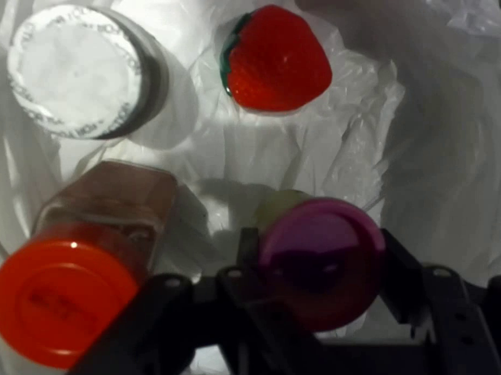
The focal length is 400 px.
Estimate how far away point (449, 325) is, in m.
0.09
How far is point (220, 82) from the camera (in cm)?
19.9
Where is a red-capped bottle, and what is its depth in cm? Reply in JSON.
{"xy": [75, 273], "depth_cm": 11.0}
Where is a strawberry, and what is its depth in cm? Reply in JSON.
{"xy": [275, 59], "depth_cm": 16.4}
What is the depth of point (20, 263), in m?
0.11
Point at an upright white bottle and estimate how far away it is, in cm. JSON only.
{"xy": [78, 75], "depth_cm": 11.7}
